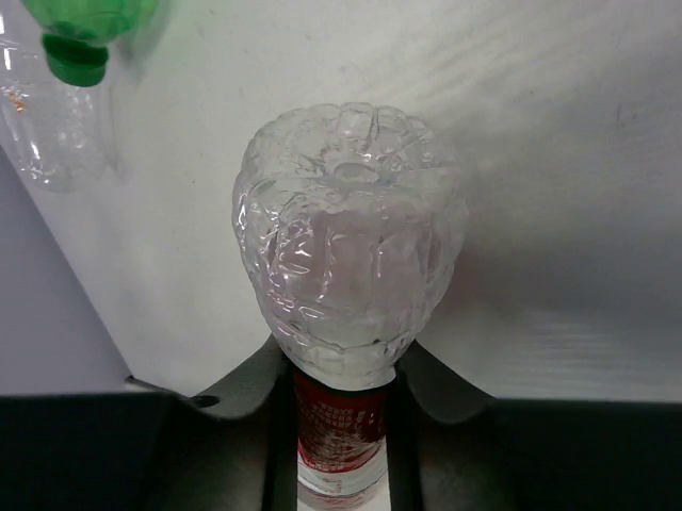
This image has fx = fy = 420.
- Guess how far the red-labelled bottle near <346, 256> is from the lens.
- 8.4 centimeters
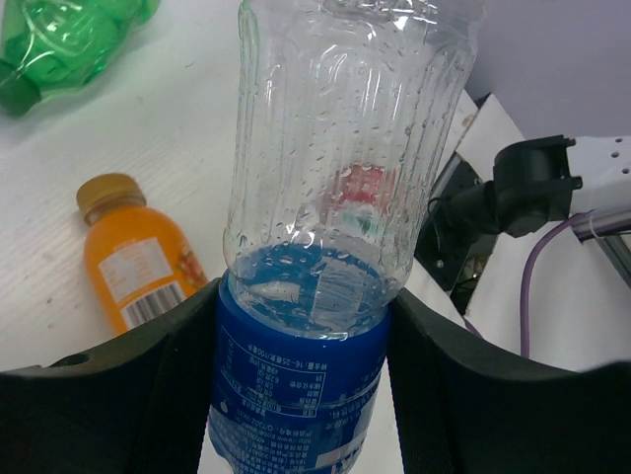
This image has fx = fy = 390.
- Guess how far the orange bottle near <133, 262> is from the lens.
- 22.0 centimeters
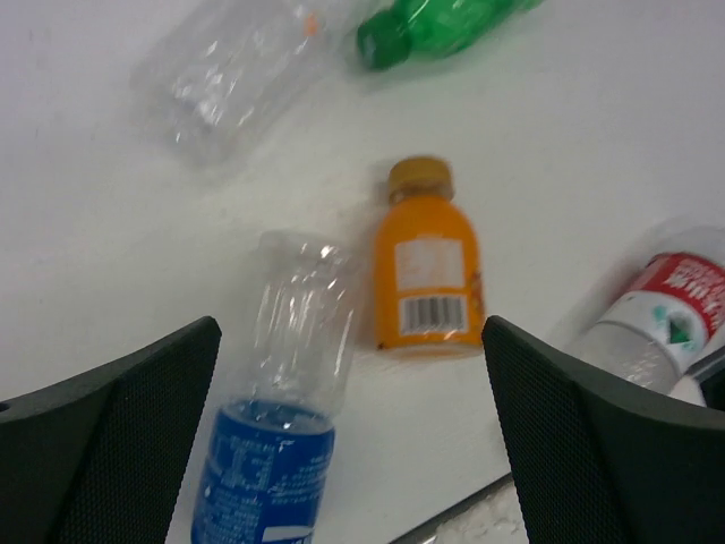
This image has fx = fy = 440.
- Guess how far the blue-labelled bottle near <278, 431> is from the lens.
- 20.5 centimeters
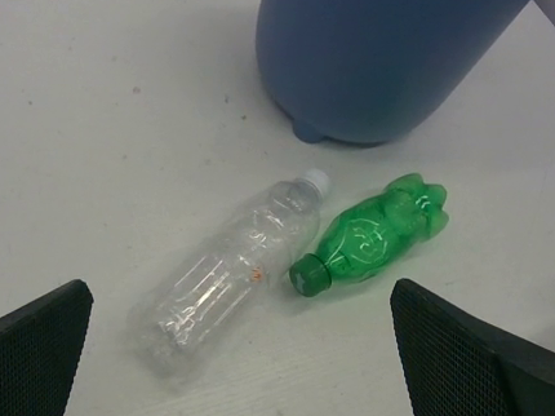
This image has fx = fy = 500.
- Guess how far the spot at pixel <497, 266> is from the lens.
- 49.1 centimeters
